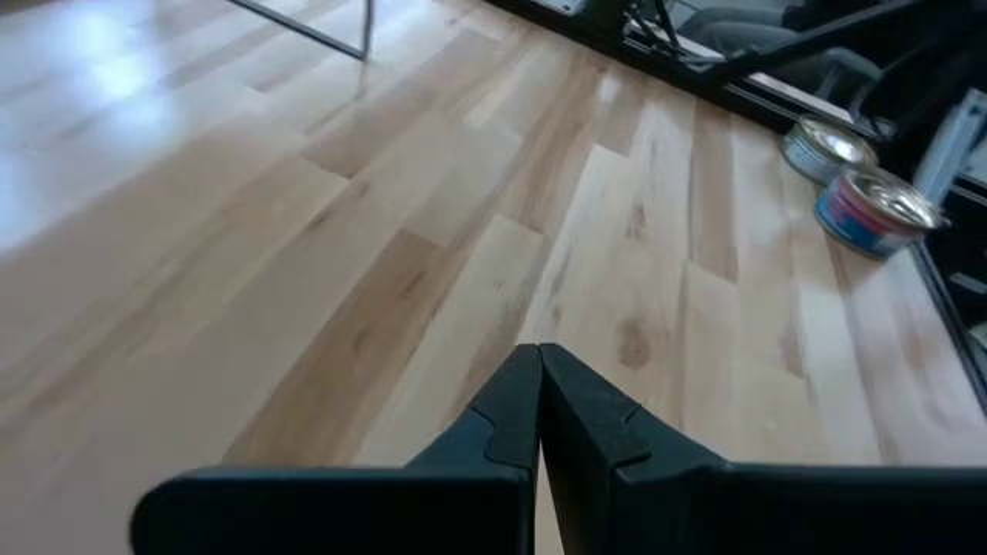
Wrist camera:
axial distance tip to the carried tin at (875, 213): 314 millimeters
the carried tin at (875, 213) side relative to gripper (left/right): right
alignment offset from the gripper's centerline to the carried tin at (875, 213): right: 307 millimeters; down: 32 millimeters
